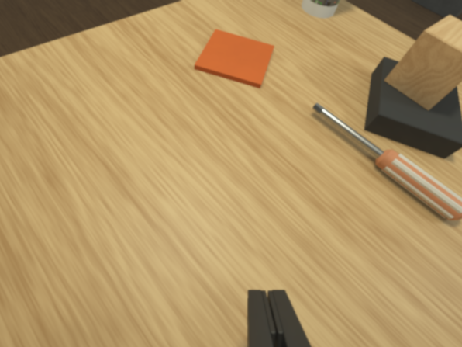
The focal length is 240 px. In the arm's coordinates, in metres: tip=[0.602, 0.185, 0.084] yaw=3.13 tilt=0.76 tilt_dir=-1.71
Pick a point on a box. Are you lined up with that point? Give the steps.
Box: pixel (412, 118)
Spot straight below the gripper: (241, 308)
Error right in the image ≈ 0.168 m
Error up in the image ≈ 0.162 m
Image right, in the arm's axes = (cos(yaw), sin(yaw)) = (cos(3.13), sin(3.13)) = (-1.000, 0.012)
Image up, in the arm's axes = (-sin(yaw), cos(yaw)) = (-0.012, -1.000)
Move = error right × image right + error up × image up = 0.168 × (-1.000, 0.012) + 0.162 × (-0.012, -1.000) = (-0.170, -0.160) m
Goal = tip + move = (0.602, 0.185) + (-0.170, -0.160) = (0.432, 0.025) m
Length of the move = √((-0.170)² + (-0.160)²) = 0.233 m
Lined up (within 0.02 m)? 0.233 ≥ 0.02, so no
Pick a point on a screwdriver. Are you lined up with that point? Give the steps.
Screwdriver: pixel (407, 174)
Spot straight below the gripper: (241, 308)
Error right in the image ≈ 0.146 m
Error up in the image ≈ 0.104 m
Image right, in the arm's axes = (cos(yaw), sin(yaw)) = (cos(3.13), sin(3.13)) = (-1.000, 0.012)
Image up, in the arm's axes = (-sin(yaw), cos(yaw)) = (-0.012, -1.000)
Move = error right × image right + error up × image up = 0.146 × (-1.000, 0.012) + 0.104 × (-0.012, -1.000) = (-0.147, -0.102) m
Goal = tip + move = (0.602, 0.185) + (-0.147, -0.102) = (0.455, 0.083) m
Length of the move = √((-0.147)² + (-0.102)²) = 0.179 m
Lined up (within 0.02 m)? 0.179 ≥ 0.02, so no
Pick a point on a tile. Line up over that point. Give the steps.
Tile: pixel (235, 58)
Spot straight below the gripper: (241, 308)
Error right in the image ≈ 0.002 m
Error up in the image ≈ 0.254 m
Image right, in the arm's axes = (cos(yaw), sin(yaw)) = (cos(3.13), sin(3.13)) = (-1.000, 0.012)
Image up, in the arm's axes = (-sin(yaw), cos(yaw)) = (-0.012, -1.000)
Move = error right × image right + error up × image up = 0.002 × (-1.000, 0.012) + 0.254 × (-0.012, -1.000) = (-0.005, -0.254) m
Goal = tip + move = (0.602, 0.185) + (-0.005, -0.254) = (0.597, -0.069) m
Length of the move = √((-0.005)² + (-0.254)²) = 0.254 m
Lined up before moving (within 0.02 m)? 0.254 ≥ 0.02, so no
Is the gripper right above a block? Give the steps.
Block: pixel (434, 63)
Spot straight below the gripper: (241, 308)
Error right in the image ≈ 0.172 m
Error up in the image ≈ 0.194 m
Image right, in the arm's axes = (cos(yaw), sin(yaw)) = (cos(3.13), sin(3.13)) = (-1.000, 0.012)
Image up, in the arm's axes = (-sin(yaw), cos(yaw)) = (-0.012, -1.000)
Move = error right × image right + error up × image up = 0.172 × (-1.000, 0.012) + 0.194 × (-0.012, -1.000) = (-0.174, -0.192) m
Goal = tip + move = (0.602, 0.185) + (-0.174, -0.192) = (0.428, -0.007) m
Length of the move = √((-0.174)² + (-0.192)²) = 0.259 m
Lined up (within 0.02 m)? 0.259 ≥ 0.02, so no
